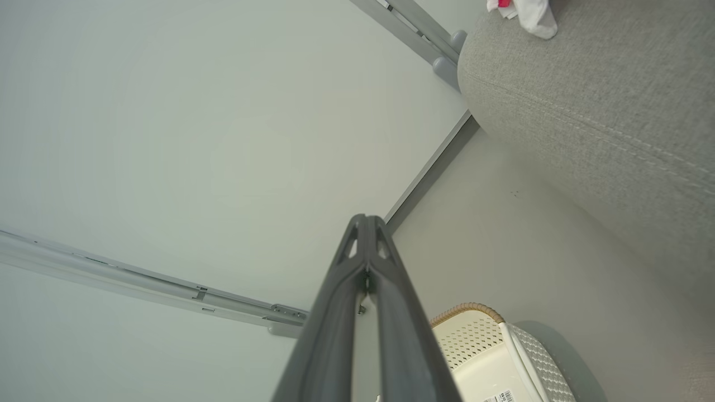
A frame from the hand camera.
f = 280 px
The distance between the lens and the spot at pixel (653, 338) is 0.333 metres.
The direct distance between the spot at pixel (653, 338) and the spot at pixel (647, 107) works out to 0.364 metres.
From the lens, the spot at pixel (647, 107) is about 0.154 metres away.
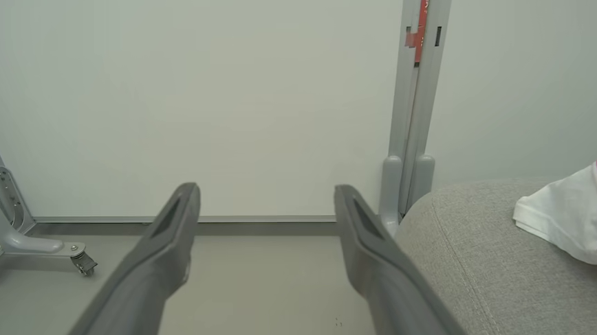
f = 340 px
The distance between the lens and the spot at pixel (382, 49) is 0.668 metres.
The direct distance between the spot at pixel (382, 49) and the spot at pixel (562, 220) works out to 0.451 metres.
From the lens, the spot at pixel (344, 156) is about 0.768 metres away.
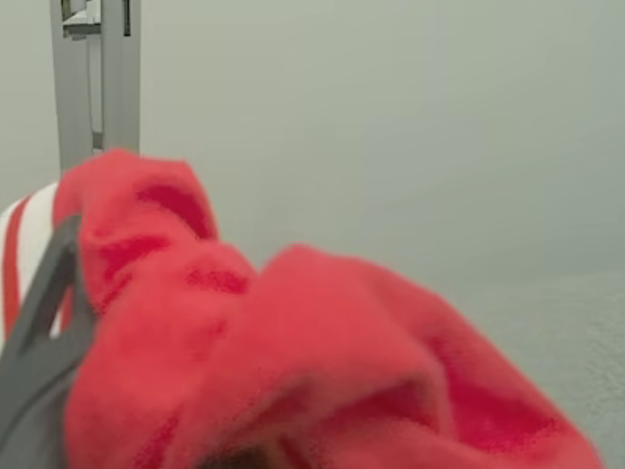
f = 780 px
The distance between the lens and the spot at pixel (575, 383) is 0.434 metres.
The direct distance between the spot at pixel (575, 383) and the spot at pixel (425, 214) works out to 0.483 metres.
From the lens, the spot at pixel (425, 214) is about 0.907 metres away.
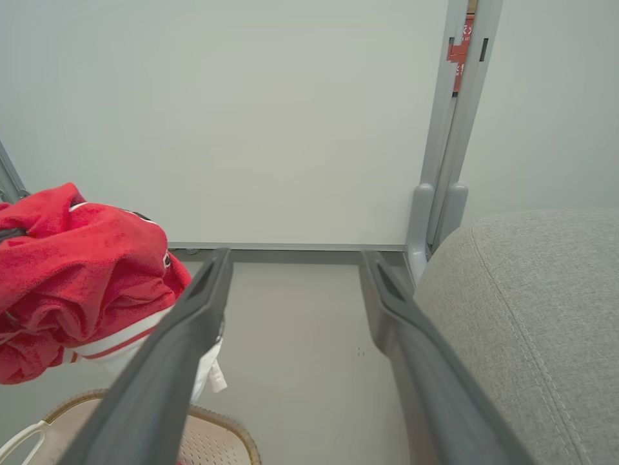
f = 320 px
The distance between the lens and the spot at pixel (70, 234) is 0.165 metres.
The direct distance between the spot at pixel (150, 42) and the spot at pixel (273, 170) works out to 0.329 metres.
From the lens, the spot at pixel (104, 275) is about 0.168 metres away.
